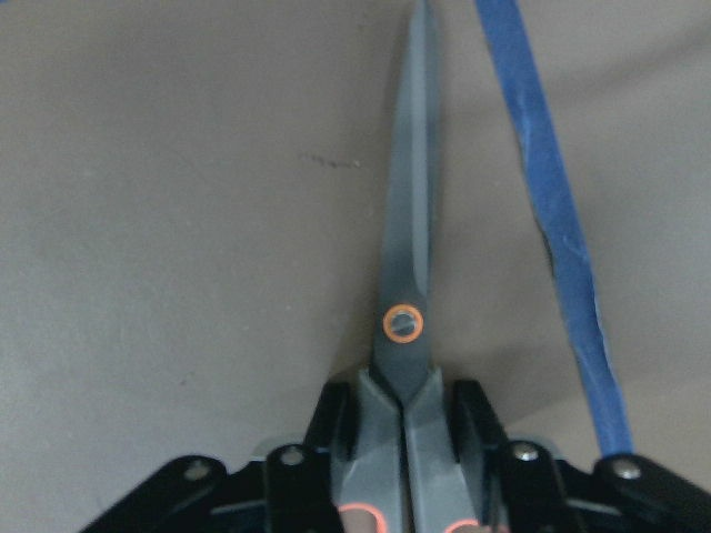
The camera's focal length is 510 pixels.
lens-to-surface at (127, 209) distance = 13.5cm
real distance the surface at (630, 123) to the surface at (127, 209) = 13.2cm
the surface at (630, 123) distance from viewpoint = 13.1cm
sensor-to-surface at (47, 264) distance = 13.8cm
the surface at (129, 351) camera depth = 14.3cm
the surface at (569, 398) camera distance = 14.8cm
